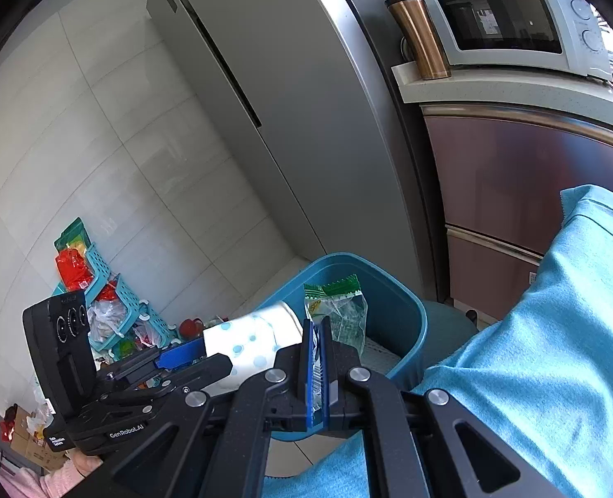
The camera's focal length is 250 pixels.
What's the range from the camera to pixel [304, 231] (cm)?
120.5 cm

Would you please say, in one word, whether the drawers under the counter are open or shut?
Shut

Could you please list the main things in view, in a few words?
Fridge, microwave, copper-coloured tumbler, drawers, blue bin, plastic packet, blue cloth, storage rack, robot grippers

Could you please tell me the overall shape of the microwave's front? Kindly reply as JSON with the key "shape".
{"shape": "rectangular"}

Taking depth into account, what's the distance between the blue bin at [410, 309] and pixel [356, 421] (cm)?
19.8 cm

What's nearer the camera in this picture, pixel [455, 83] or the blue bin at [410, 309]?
the blue bin at [410, 309]

